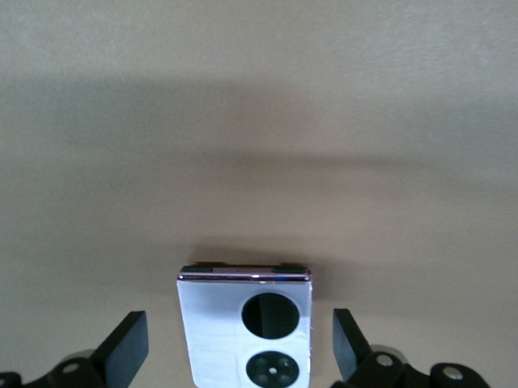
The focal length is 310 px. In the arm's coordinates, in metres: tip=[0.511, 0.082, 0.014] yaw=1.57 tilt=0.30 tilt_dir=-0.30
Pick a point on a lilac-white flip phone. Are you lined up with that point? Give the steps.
Lilac-white flip phone: pixel (245, 327)
Going straight down, the gripper lands at: (243, 307)
Error right in the image ~ 0.000 m
Error up in the image ~ -0.014 m
Image right, in the arm's axes = (cos(yaw), sin(yaw)) = (cos(1.57), sin(1.57)) = (0.001, 1.000)
Image up, in the arm's axes = (-sin(yaw), cos(yaw)) = (-1.000, 0.001)
Move = error right * image right + error up * image up = 0.000 * (0.001, 1.000) + (-0.014) * (-1.000, 0.001) = (0.014, 0.000) m
Target = tip + move = (0.511, 0.082) + (0.014, 0.000) = (0.525, 0.082) m
Length of the move = sqrt(0.014**2 + 0.000**2) = 0.014 m
Lined up (within 0.02 m)? 0.014 < 0.02, so yes
